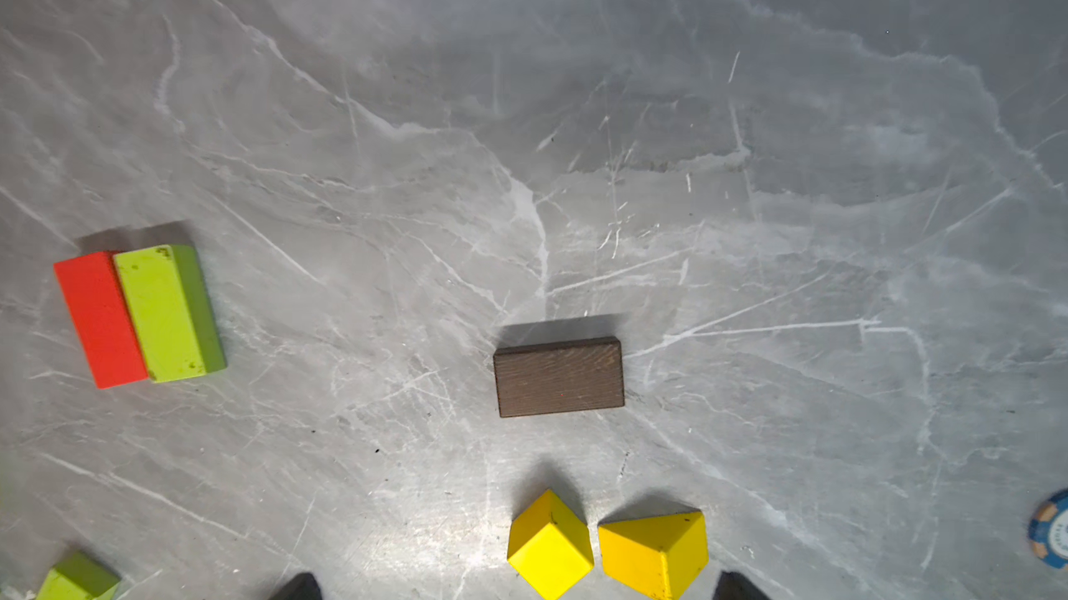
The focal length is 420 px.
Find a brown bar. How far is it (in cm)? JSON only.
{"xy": [566, 376], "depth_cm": 19.6}
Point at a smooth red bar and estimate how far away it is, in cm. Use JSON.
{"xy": [89, 280], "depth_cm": 20.2}
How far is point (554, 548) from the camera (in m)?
0.195
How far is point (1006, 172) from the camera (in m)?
0.183
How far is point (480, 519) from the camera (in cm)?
22.8
